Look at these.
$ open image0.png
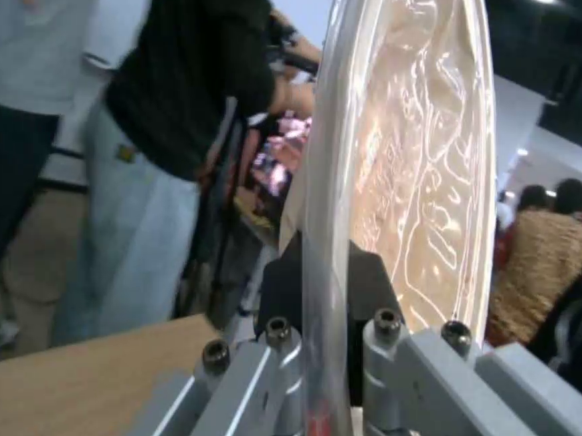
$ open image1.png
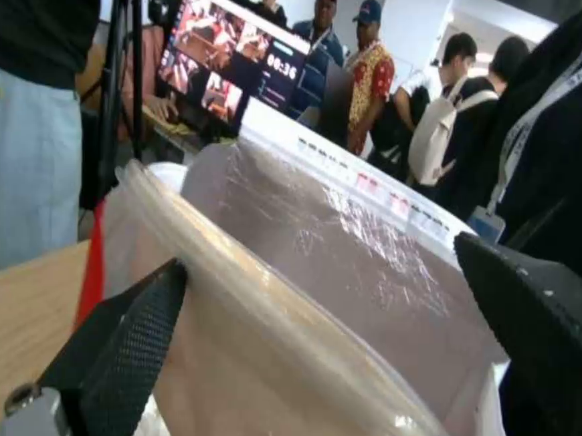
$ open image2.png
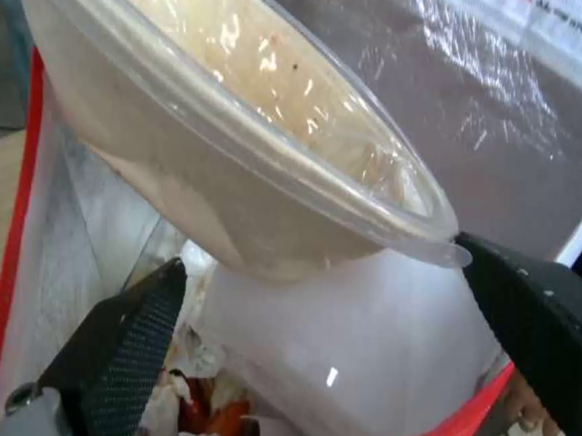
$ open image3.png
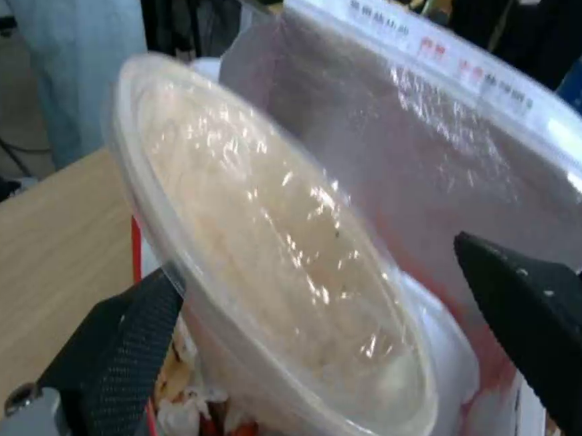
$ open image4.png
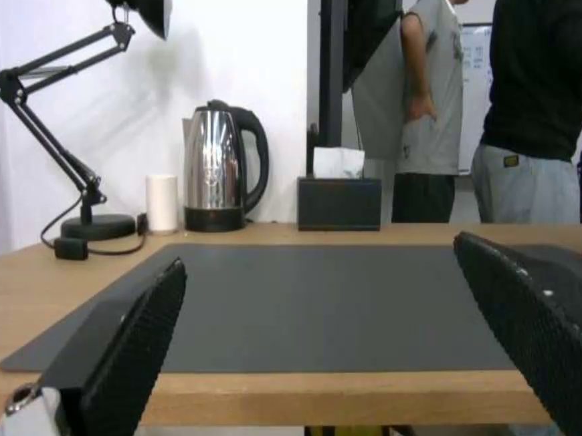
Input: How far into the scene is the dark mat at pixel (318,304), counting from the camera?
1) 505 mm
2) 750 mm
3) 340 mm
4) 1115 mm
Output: 3
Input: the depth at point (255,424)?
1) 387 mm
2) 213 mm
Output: 2
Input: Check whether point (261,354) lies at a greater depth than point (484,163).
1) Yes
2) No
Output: 2
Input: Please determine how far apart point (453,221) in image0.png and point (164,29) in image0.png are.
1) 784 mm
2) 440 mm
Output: 1
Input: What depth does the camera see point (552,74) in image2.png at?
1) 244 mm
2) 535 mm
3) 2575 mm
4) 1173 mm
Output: 1
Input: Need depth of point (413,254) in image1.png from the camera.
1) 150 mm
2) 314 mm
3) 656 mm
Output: 2
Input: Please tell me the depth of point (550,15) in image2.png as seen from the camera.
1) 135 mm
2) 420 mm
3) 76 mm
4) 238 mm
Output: 4
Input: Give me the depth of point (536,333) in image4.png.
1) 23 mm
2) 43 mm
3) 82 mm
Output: 3
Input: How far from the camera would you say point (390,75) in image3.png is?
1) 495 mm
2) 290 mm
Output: 2
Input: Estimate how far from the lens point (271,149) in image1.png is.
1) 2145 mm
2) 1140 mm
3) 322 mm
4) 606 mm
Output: 3
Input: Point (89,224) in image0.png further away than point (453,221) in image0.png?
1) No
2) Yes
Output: 2
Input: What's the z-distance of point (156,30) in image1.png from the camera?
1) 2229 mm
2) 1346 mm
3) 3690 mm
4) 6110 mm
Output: 2
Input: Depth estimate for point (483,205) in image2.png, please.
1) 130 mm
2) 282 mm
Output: 2
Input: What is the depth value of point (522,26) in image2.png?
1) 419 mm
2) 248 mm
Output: 2
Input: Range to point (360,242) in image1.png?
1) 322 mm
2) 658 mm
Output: 1
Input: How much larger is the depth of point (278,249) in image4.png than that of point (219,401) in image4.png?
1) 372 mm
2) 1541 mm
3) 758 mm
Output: 1
